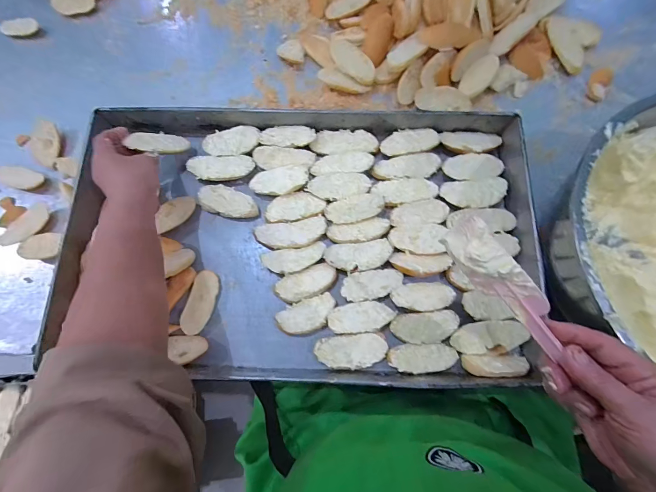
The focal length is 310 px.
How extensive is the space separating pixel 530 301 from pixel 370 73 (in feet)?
1.365

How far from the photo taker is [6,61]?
52.9cm

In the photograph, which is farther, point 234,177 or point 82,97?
point 82,97

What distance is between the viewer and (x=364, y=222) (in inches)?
17.40

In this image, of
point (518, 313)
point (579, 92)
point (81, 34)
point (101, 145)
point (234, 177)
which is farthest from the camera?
point (81, 34)

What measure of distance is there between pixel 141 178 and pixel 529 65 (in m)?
0.618

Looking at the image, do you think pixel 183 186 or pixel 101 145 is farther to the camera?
pixel 183 186

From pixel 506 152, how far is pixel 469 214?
0.121m

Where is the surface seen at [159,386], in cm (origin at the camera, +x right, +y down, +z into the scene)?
(-12.8, 10.6, 23.3)

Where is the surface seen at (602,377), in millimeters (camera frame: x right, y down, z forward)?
(202, 97, 226)

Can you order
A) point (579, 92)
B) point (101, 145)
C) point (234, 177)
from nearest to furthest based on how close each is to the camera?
point (101, 145) < point (234, 177) < point (579, 92)

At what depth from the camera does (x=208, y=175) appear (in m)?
0.452

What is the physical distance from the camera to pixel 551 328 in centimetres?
24.6

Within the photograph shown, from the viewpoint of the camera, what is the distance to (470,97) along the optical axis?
0.492 m

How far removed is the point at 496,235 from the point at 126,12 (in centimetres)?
74.6

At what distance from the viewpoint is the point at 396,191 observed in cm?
45.5

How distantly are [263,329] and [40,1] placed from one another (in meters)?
0.732

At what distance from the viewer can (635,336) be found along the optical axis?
1.249 ft

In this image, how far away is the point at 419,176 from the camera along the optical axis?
0.457m

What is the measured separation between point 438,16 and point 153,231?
545mm

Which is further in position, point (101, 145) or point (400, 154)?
point (400, 154)

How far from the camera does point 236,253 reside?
451 mm

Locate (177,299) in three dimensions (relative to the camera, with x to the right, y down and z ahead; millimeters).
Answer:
(-206, 73, 421)
